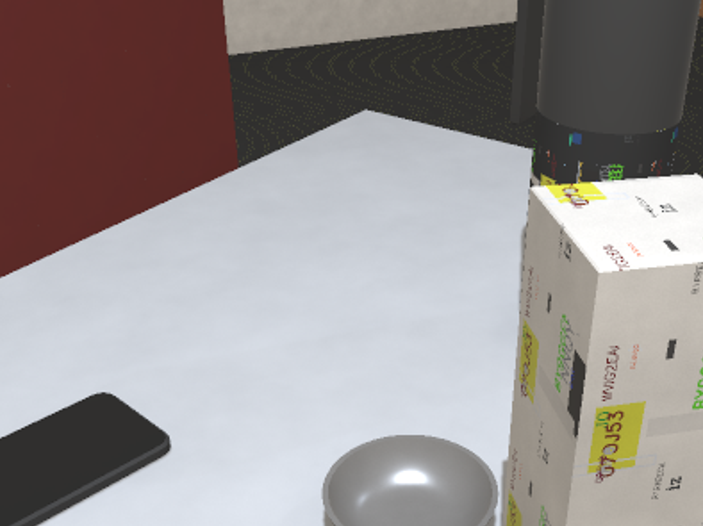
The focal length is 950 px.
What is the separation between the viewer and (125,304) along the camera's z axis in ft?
2.25

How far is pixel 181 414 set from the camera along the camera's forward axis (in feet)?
1.86

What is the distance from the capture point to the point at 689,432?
34.3cm

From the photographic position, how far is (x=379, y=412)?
563mm

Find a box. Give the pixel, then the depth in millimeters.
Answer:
(632, 407), 332 millimeters

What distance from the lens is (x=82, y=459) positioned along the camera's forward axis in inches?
20.52

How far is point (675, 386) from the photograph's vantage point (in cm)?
33.1

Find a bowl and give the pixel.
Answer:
(409, 496)

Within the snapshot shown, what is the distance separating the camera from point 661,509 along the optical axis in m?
0.36

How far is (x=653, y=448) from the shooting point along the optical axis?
0.34 m

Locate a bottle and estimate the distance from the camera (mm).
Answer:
[618, 24], 507 mm
